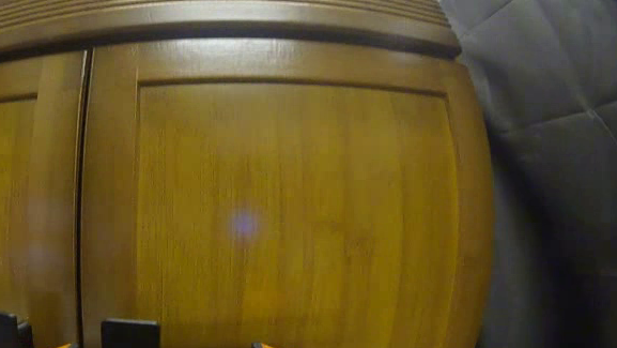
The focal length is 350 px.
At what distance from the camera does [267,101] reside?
201 mm

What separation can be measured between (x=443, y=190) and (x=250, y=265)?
138 millimetres

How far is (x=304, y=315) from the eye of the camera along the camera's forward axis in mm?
181

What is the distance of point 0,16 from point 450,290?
418 mm

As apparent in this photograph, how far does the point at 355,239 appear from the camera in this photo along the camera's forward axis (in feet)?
0.649

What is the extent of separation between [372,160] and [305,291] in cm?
9.6

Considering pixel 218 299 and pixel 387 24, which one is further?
pixel 387 24

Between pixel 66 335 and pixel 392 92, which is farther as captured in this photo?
pixel 392 92

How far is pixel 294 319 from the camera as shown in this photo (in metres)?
0.179

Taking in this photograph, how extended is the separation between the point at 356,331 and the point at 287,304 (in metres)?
0.050

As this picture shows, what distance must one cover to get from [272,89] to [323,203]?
8.2 centimetres

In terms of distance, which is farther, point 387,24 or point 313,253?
point 387,24

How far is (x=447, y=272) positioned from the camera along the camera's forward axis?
8.33 inches

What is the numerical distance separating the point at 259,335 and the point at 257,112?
0.144m

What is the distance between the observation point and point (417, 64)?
240 mm

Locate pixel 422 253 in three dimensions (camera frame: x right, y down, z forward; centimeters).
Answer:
(7.7, 5.3, 20.9)

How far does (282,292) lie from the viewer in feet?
0.591

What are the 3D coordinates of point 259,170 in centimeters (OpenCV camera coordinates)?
(-2.7, -0.2, 19.0)

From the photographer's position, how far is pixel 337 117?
211mm

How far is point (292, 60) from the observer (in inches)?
8.40

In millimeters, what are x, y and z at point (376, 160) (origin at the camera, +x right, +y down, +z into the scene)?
(43, -10, 212)
